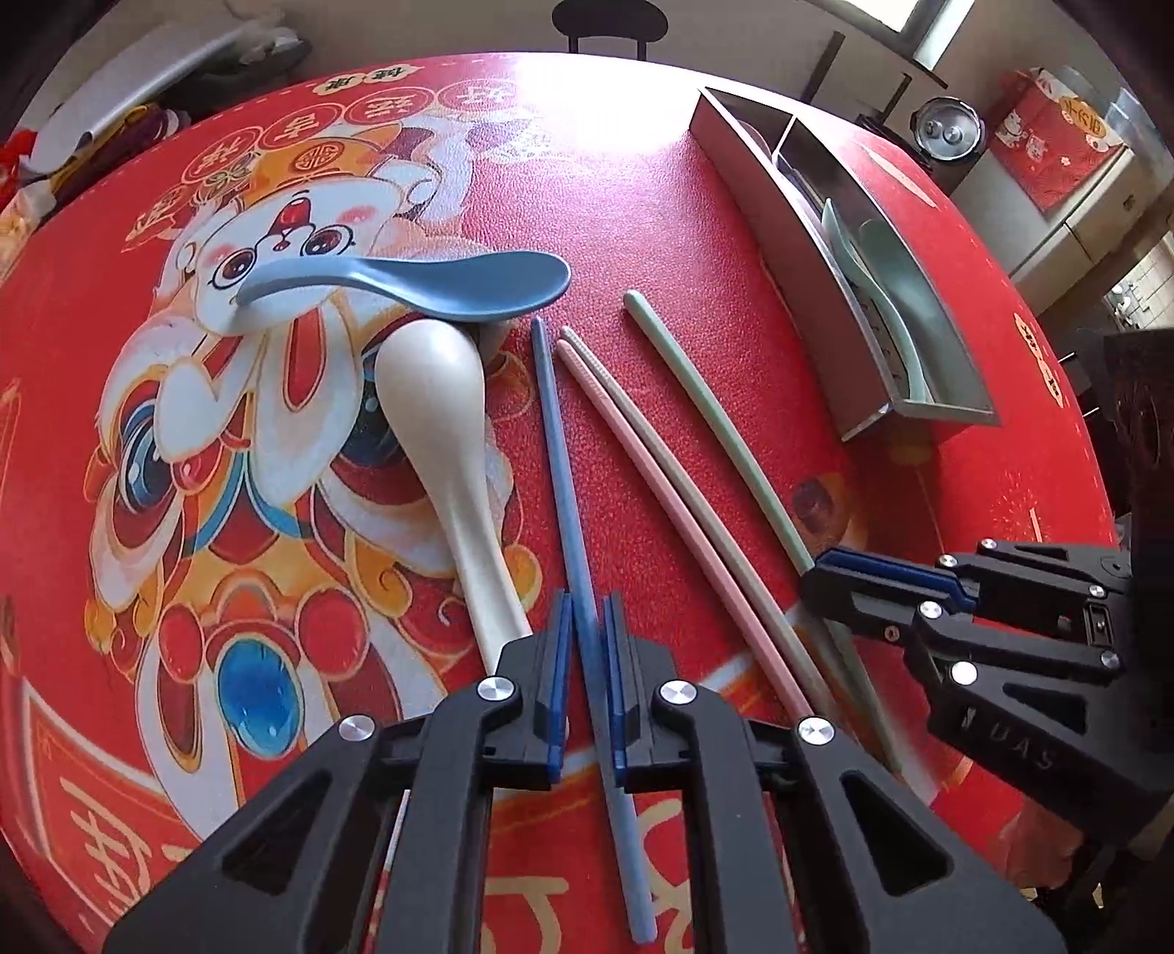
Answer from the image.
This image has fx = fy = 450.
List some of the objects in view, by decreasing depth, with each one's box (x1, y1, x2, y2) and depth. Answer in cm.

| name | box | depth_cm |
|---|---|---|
| gray utensil tray | [690, 87, 999, 442] | 22.2 |
| blue spoon | [236, 250, 570, 323] | 15.1 |
| white spoon | [374, 319, 532, 674] | 12.8 |
| blue chopstick | [531, 317, 657, 944] | 11.2 |

